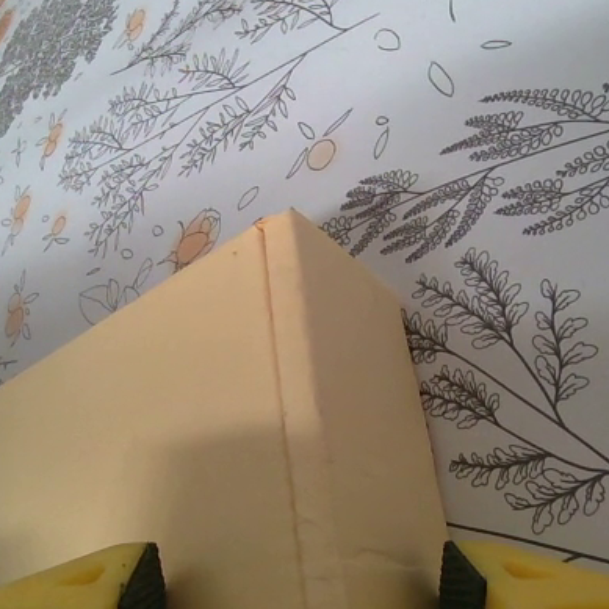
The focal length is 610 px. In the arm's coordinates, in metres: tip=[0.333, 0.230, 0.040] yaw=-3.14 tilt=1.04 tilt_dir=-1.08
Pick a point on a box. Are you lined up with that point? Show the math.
Box: pixel (263, 436)
Where the gripper would land if lowered straight down: (305, 572)
Error right in the image: about 0.002 m
Error up in the image: about 0.019 m
Image right, in the arm's axes = (cos(yaw), sin(yaw)) = (cos(-3.14), sin(-3.14)) = (-1.000, -0.002)
Image up, in the arm's axes = (-sin(yaw), cos(yaw)) = (0.002, -1.000)
Move = error right * image right + error up * image up = 0.002 * (-1.000, -0.002) + 0.019 * (0.002, -1.000) = (-0.002, -0.019) m
Goal = tip + move = (0.333, 0.230) + (-0.002, -0.019) = (0.331, 0.211) m
Distance to move = sqrt((-0.002)^2 + (-0.019)^2) = 0.019 m
Lined up (within 0.02 m)? 0.019 < 0.02, so yes
